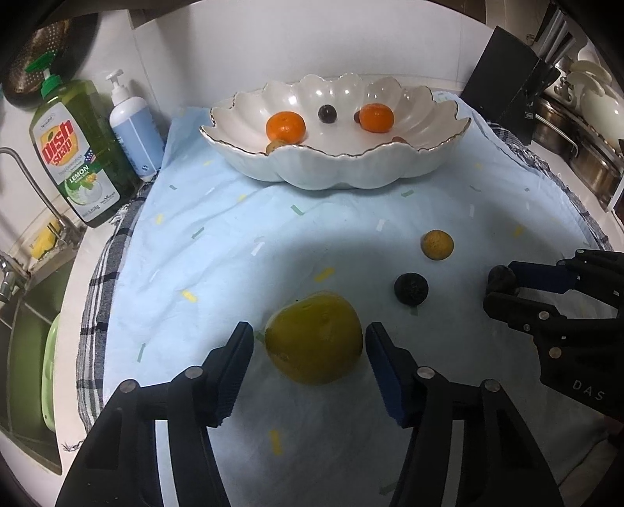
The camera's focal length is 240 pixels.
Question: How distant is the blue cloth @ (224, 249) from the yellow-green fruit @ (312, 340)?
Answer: about 0.117 m

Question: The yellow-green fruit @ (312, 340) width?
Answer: about 0.044 m

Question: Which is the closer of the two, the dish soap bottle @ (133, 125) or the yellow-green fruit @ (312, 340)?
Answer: the yellow-green fruit

